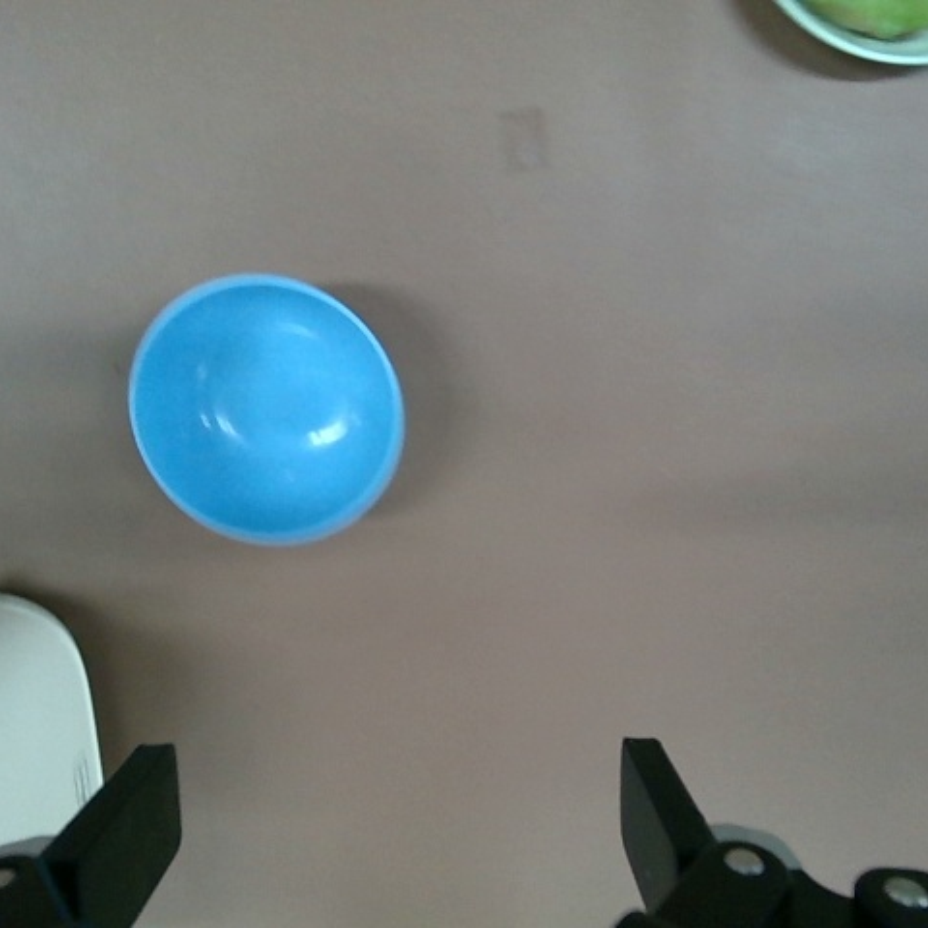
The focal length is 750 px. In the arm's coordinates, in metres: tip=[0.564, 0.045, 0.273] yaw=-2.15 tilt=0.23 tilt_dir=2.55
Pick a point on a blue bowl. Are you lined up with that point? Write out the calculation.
Blue bowl: at (265, 397)
Going straight down, the gripper lands at: (432, 430)
Error right in the picture ≈ -0.090 m
Error up in the picture ≈ 0.025 m
Picture right, in the arm's axes = (cos(yaw), sin(yaw)) = (cos(-2.15), sin(-2.15)) = (-0.547, -0.837)
Picture up, in the arm's axes = (-sin(yaw), cos(yaw)) = (0.837, -0.547)
Move = error right × picture right + error up × picture up = -0.090 × (-0.547, -0.837) + 0.025 × (0.837, -0.547) = (0.070, 0.062) m
Goal = tip + move = (0.564, 0.045) + (0.070, 0.062) = (0.634, 0.107) m
Distance to move = √(0.070² + 0.062²) = 0.094 m
Lined up (within 0.02 m)? 0.094 ≥ 0.02, so no
